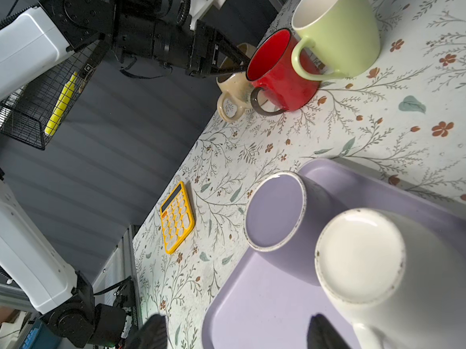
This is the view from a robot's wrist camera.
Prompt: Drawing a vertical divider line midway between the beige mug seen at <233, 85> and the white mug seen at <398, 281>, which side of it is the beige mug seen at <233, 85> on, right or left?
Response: Left

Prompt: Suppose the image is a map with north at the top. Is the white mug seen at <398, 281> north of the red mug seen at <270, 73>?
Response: No

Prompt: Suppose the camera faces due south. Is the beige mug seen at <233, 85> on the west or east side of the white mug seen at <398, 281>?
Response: East

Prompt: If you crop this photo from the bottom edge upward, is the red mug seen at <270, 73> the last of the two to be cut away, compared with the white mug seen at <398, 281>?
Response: Yes

